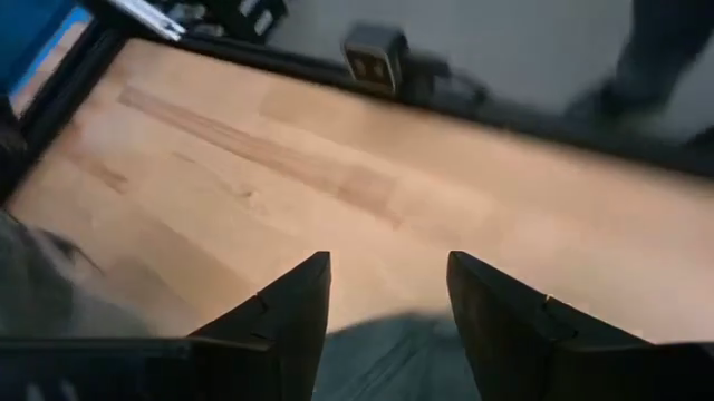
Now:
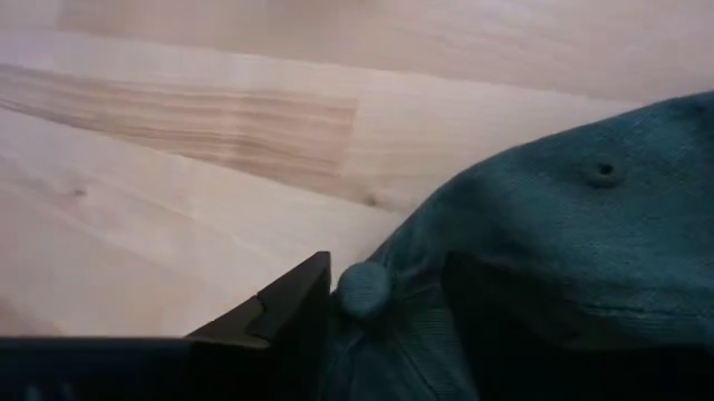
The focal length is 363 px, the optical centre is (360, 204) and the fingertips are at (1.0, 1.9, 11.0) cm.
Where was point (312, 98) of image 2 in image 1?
[378, 174]
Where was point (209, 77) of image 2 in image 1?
[332, 156]
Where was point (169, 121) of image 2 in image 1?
[307, 171]
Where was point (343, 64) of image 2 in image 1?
[396, 164]
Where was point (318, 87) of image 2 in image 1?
[382, 170]
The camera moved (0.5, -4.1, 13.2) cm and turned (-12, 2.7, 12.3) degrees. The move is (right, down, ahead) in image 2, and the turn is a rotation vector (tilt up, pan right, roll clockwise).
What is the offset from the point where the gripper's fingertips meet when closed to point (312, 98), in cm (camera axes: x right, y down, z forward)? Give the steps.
Same point in image 1: (378, 174)
Lens distortion: small
Without the rotation = (378, 174) rotated by (12, -2.7, -12.3) degrees = (346, 94)
Disparity in x = 346 - 312 = 34 px
Pixels from centre = 346 - 360 = -14 px
Depth = (focal length * move right - pixels from centre * move ahead) / disparity = (363 * 0.5 - (-14) * 13.2) / 34 = (181.5 - (-184.8)) / 34 = 366.3 / 34 = 10.8 cm
Right of the camera = (x - centre x) * depth / focal length = (312 - 360) * 10.8 / 363 = -1.4 cm
Down from the camera = (y - centre y) * depth / focal length = (98 - 204) * 10.8 / 363 = -3.2 cm
From the fingertips = (right, down, depth) - fingertips = (-1.4, -3.2, 10.8) - (1.0, 1.9, 11.0) = (-2.4, -5.1, -0.2) cm
Would the fingertips close on that exact spot? no
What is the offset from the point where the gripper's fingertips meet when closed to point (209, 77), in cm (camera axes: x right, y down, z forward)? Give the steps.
Same point in image 1: (332, 156)
Lens distortion: small
Without the rotation = (332, 156) rotated by (12, -2.7, -12.3) degrees = (294, 85)
Disparity in x = 294 - 209 = 85 px
Pixels from centre = 294 - 360 = -66 px
Depth = (focal length * move right - pixels from centre * move ahead) / disparity = (363 * 0.5 - (-66) * 13.2) / 85 = (181.5 - (-871.2)) / 85 = 1052.7 / 85 = 12.4 cm
Right of the camera = (x - centre x) * depth / focal length = (209 - 360) * 12.4 / 363 = -5.2 cm
Down from the camera = (y - centre y) * depth / focal length = (77 - 204) * 12.4 / 363 = -4.3 cm
From the fingertips = (right, down, depth) - fingertips = (-5.2, -4.3, 12.4) - (1.0, 1.9, 11.0) = (-6.2, -6.2, 1.4) cm
Would the fingertips close on that exact spot? no
